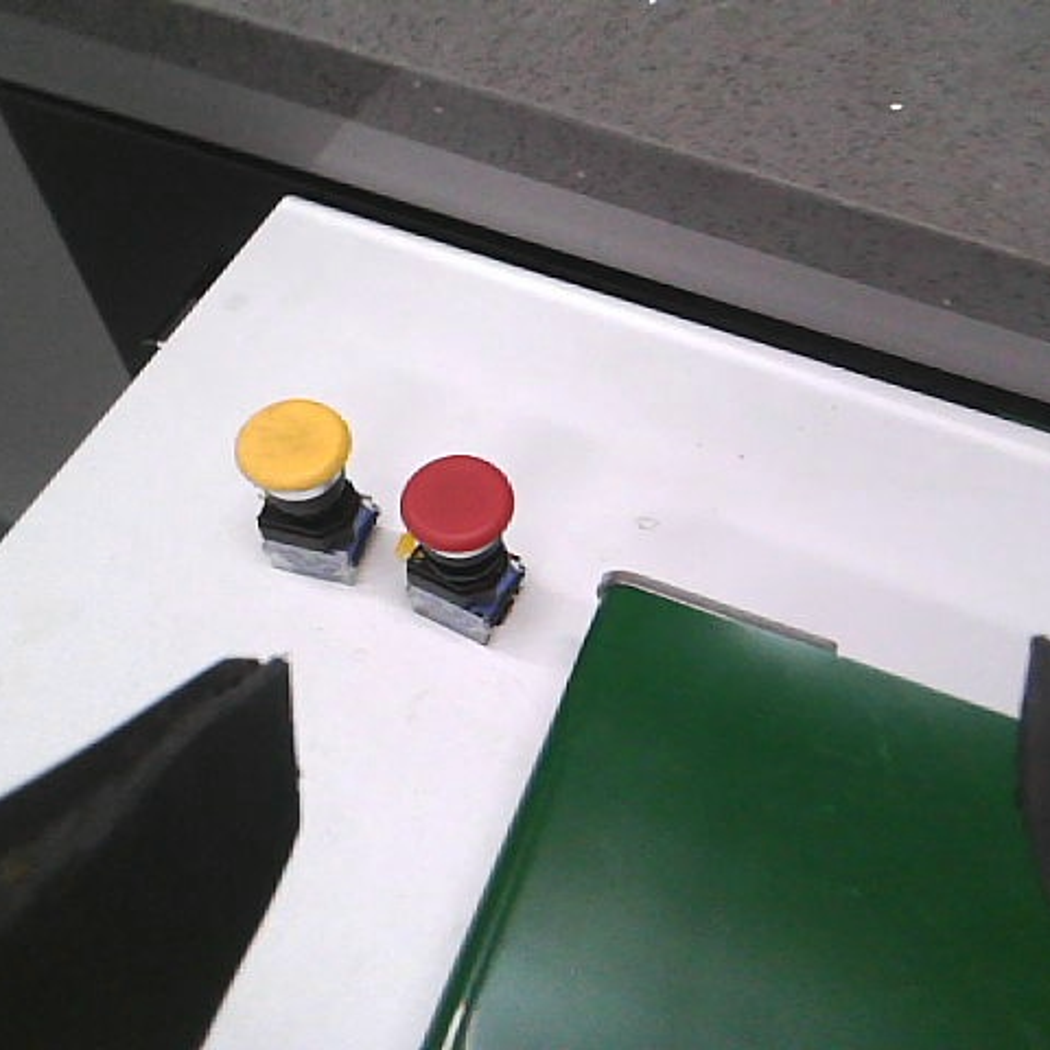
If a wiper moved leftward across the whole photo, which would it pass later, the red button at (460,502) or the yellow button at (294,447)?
the yellow button
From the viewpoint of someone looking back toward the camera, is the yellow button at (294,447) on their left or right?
right
